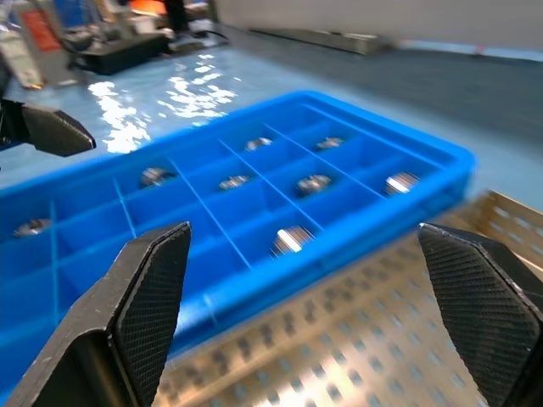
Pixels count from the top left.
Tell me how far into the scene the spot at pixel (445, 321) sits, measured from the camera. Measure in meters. Approximately 0.088 m.
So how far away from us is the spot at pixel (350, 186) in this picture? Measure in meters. Approximately 0.263 m.
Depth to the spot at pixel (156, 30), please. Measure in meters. Approximately 1.119 m.
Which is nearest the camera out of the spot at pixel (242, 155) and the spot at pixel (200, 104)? The spot at pixel (242, 155).
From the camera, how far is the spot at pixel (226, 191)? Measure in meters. Approximately 0.297 m.
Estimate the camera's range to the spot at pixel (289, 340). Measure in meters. Approximately 0.202 m.
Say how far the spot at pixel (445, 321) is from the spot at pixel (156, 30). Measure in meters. Approximately 1.273 m.
